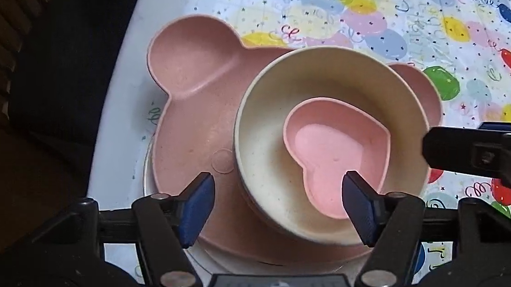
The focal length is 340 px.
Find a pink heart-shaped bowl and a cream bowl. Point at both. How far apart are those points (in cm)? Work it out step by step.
Pink heart-shaped bowl: at (338, 154), depth ≈ 21.9 cm
Cream bowl: at (265, 136), depth ≈ 20.1 cm
Gap in the image plane ≈ 4.9 cm
Depth gap = 21.9 - 20.1 = 1.8 cm
Straight-line distance = √(gap in the image plane² + depth gap²) = √(4.9² + 1.8²) = 5.2 cm
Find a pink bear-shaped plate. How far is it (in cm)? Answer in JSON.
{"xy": [196, 122], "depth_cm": 25.4}
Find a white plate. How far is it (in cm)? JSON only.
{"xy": [148, 175], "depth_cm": 24.0}
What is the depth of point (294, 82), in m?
0.205
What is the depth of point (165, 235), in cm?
7.7
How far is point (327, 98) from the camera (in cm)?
21.8
